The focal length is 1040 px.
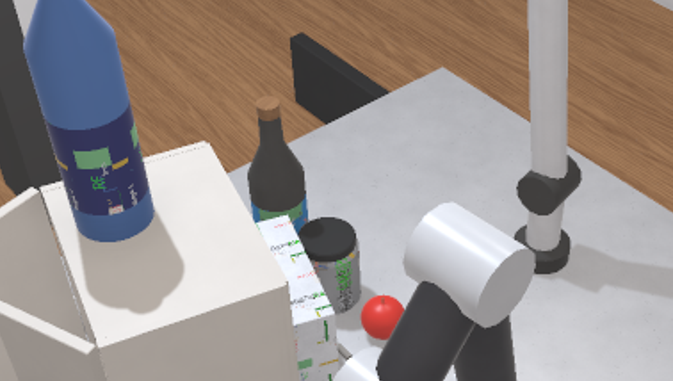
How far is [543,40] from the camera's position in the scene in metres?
1.280

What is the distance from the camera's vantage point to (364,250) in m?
1.555

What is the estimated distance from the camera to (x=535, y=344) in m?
1.396

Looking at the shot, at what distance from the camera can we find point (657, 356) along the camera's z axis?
4.486 feet

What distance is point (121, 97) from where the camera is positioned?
1.086 m

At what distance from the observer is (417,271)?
0.957 m

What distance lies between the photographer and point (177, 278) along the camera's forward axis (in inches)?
44.32

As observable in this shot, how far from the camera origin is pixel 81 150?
3.581ft

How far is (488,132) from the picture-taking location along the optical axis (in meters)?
1.762
